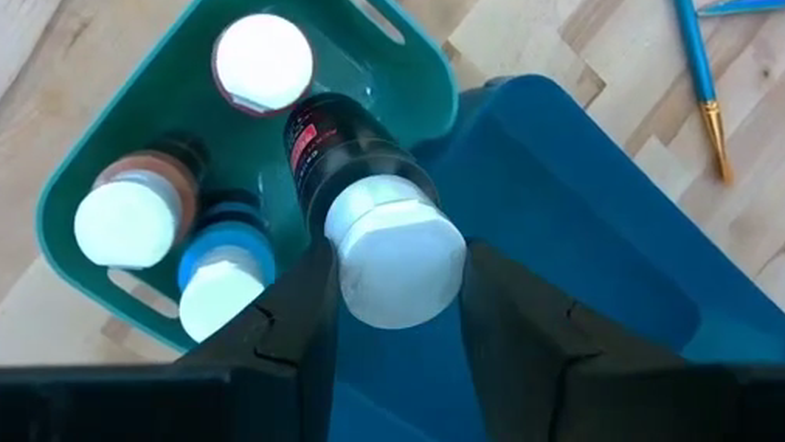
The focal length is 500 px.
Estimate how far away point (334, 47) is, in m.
0.239
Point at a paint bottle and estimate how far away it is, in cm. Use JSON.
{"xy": [368, 197], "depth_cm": 10.6}
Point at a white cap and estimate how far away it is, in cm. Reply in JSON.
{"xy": [264, 59], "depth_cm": 13.9}
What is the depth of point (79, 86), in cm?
22.4
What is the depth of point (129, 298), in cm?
19.3
